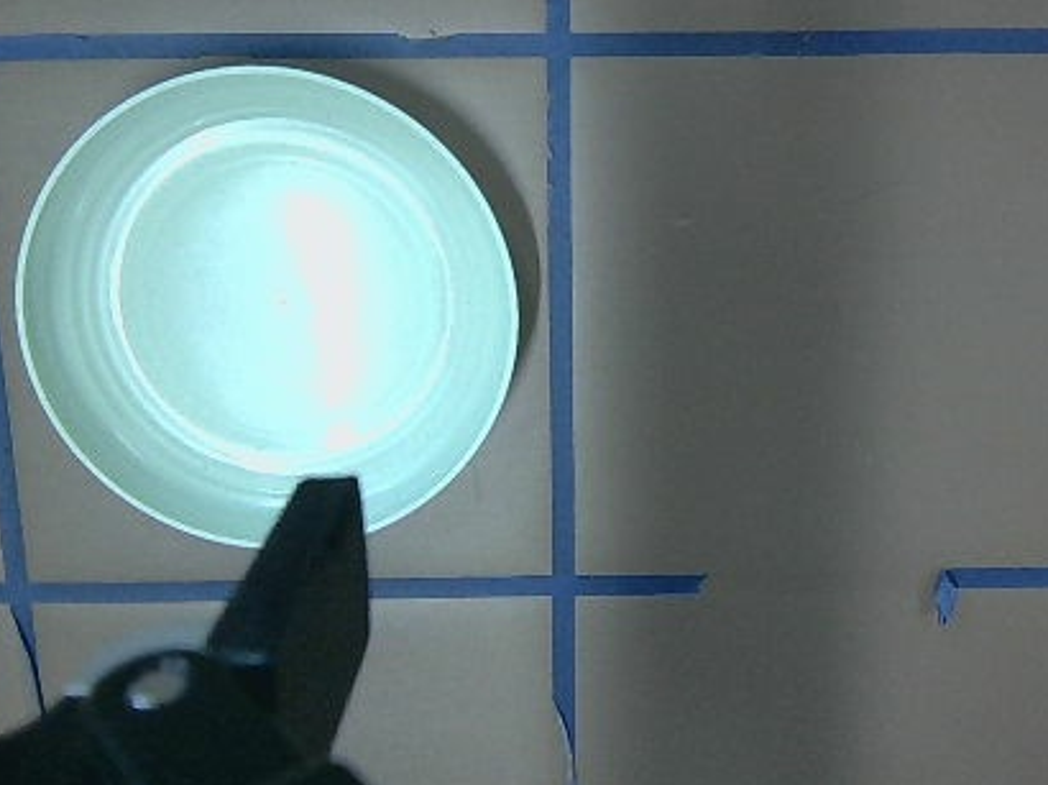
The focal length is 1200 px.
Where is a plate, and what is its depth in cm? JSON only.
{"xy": [269, 285], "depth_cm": 49.4}
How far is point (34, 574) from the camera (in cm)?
52.4
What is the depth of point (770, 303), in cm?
50.6
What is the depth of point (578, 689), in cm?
54.3
